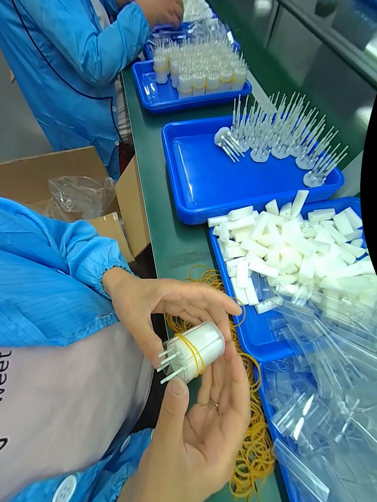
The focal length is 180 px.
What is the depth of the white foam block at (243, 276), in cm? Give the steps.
Opposite edges: (242, 260), (242, 288)
Actual size: about 4.8 cm
Apparent size = 288 - 260 = 28 px
Depth = focal length * actual size / apparent size = 180 * 4.8 / 28 = 30.9 cm
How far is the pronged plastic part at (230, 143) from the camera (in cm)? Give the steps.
Opposite edges: (218, 130), (238, 161)
Actual size: about 8.2 cm
Apparent size = sqrt((238 - 218)^2 + (161 - 130)^2) = 37 px
Depth = focal length * actual size / apparent size = 180 * 8.2 / 37 = 39.9 cm
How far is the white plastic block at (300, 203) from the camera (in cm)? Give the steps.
Opposite edges: (304, 190), (292, 217)
Actual size: about 5.6 cm
Apparent size = sqrt((304 - 292)^2 + (217 - 190)^2) = 30 px
Depth = focal length * actual size / apparent size = 180 * 5.6 / 30 = 33.6 cm
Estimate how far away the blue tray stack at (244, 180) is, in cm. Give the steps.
Opposite edges: (173, 201), (339, 170)
Actual size: about 37.4 cm
Apparent size = sqrt((339 - 173)^2 + (201 - 170)^2) = 169 px
Depth = focal length * actual size / apparent size = 180 * 37.4 / 169 = 39.8 cm
